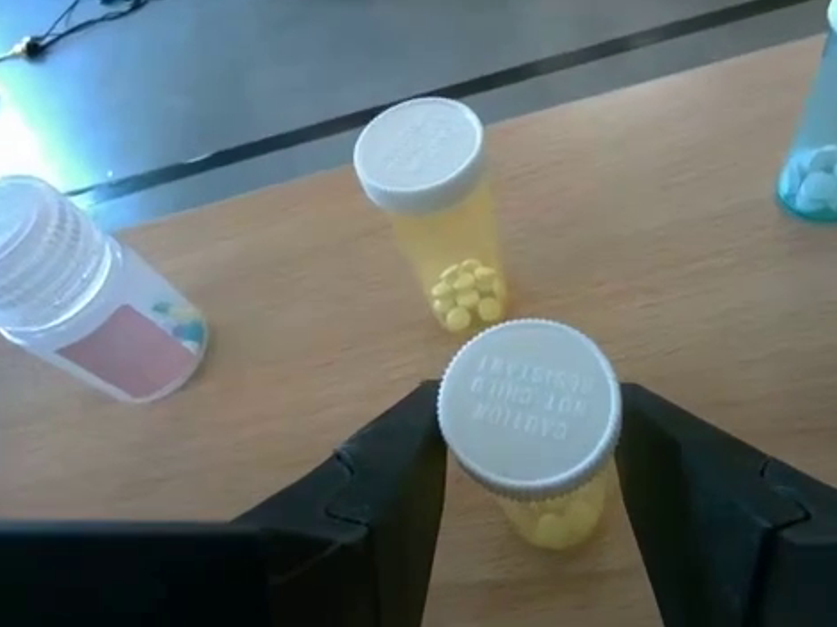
Query: If the arm is centered on the pink bottle at (16, 258) and needs to be centered on the white cap at (529, 401), does it move right or left in the camera view?
Result: right
Query: Which direction would be a mistaken instruction for sliding from the white cap at (529, 401) over to the pink bottle at (16, 258) in this image, left or right?
Result: right
Query: Pulling a blind down over this picture from the top, which disappears first: the pink bottle at (16, 258) or the white cap at (529, 401)?
Result: the pink bottle
Query: With a dark bar growing down from the image's top, would the pink bottle at (16, 258) stay uncovered longer than the white cap at (529, 401)?
Result: no
